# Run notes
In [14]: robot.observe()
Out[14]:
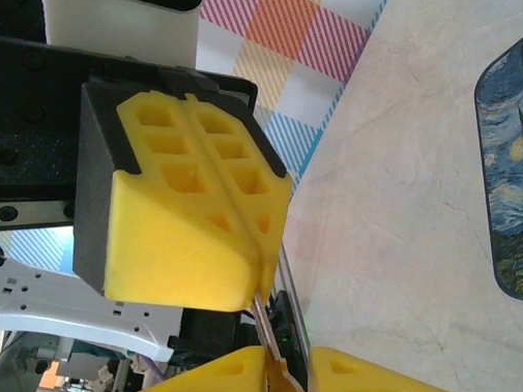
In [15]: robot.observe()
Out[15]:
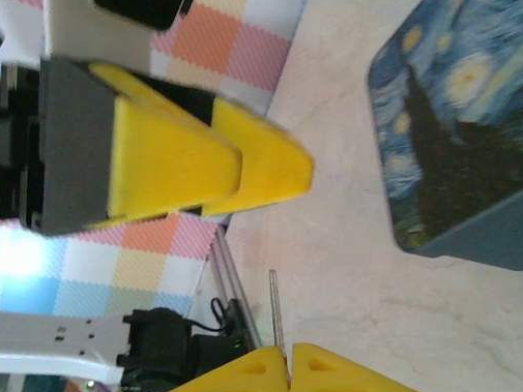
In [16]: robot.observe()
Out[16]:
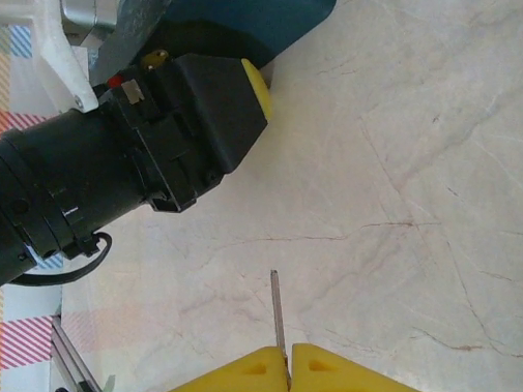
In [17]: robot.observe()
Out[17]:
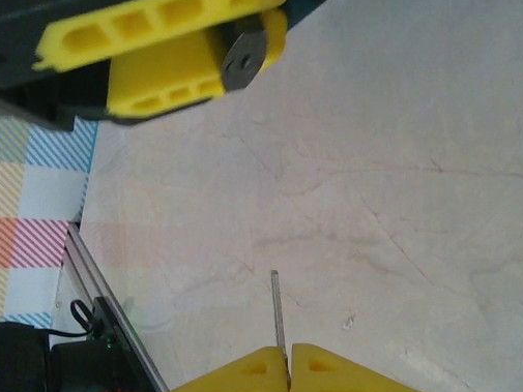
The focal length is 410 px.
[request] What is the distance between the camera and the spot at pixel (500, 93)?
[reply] 16.1 cm.
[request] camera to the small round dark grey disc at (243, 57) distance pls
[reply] 12.1 cm.
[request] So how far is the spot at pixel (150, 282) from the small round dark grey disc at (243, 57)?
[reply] 33.6 cm.
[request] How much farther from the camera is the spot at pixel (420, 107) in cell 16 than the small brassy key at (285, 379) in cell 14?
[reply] 8.7 cm.
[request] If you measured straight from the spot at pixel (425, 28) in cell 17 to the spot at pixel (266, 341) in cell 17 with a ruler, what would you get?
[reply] 20.2 cm.
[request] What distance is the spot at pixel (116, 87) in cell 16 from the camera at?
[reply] 18.1 cm.
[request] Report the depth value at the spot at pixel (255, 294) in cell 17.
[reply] 27.6 cm.
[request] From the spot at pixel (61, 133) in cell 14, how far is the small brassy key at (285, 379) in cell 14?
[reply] 9.9 cm.
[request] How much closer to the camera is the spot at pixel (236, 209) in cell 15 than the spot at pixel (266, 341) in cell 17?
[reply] 7.2 cm.
